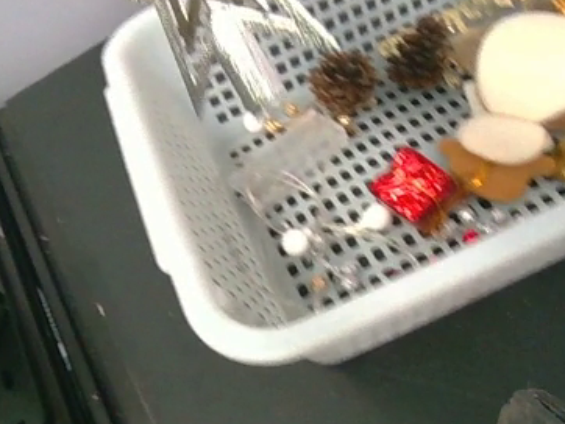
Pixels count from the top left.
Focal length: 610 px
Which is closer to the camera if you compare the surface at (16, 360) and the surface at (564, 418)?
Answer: surface at (564, 418)
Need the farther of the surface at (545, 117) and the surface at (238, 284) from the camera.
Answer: surface at (545, 117)
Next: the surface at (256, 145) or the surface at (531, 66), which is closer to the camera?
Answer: surface at (531, 66)
